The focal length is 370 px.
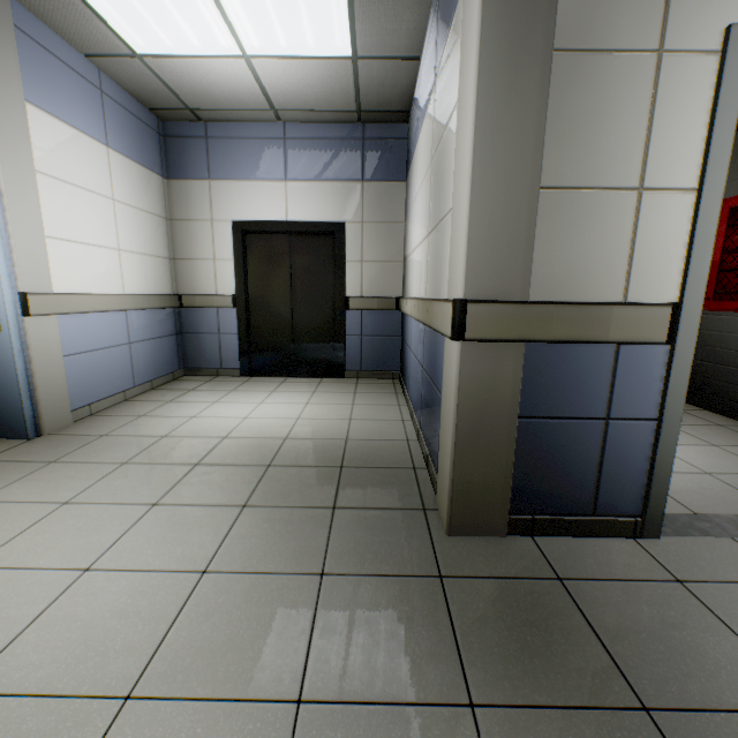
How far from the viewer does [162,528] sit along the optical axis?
185 cm

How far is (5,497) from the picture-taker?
211 centimetres

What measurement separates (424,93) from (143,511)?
3634 mm

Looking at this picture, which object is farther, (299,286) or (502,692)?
(299,286)

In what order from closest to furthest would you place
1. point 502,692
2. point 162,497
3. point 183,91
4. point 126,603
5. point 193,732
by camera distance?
point 193,732 → point 502,692 → point 126,603 → point 162,497 → point 183,91

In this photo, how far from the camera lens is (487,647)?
4.09ft

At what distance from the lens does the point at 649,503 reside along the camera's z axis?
177cm

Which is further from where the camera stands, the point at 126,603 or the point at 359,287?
the point at 359,287

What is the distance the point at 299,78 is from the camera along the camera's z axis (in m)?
3.71

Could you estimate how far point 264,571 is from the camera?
1574 millimetres

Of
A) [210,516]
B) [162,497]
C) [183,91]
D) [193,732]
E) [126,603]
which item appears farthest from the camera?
[183,91]

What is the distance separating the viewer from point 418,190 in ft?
11.3

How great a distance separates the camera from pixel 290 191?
482cm

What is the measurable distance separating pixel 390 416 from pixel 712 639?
257cm

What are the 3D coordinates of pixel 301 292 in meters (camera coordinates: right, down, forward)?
(-0.95, -1.08, 5.18)

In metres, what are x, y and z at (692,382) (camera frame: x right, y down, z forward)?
(3.64, 0.15, 4.15)

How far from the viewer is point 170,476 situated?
2.37 meters

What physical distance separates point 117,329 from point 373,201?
11.1 feet

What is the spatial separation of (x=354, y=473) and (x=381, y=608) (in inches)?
42.9

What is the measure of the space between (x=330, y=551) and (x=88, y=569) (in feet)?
3.37

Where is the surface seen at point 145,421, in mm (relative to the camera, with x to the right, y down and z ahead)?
(-2050, 482, 3391)

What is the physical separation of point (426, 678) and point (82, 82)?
509 cm

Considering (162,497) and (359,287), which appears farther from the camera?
(359,287)
